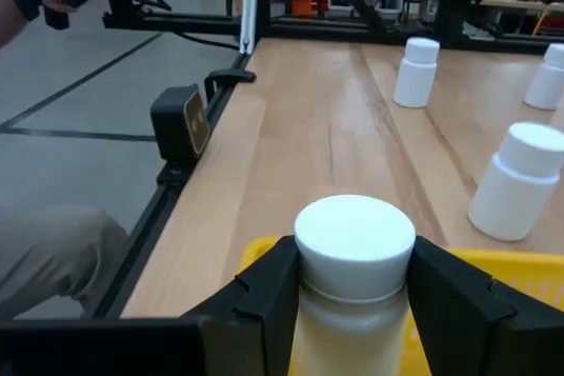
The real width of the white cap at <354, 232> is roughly 0.031 metres.
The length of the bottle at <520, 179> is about 0.077 metres.
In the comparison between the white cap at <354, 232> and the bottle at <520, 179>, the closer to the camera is the white cap.
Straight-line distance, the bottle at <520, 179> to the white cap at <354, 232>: 0.153 metres.
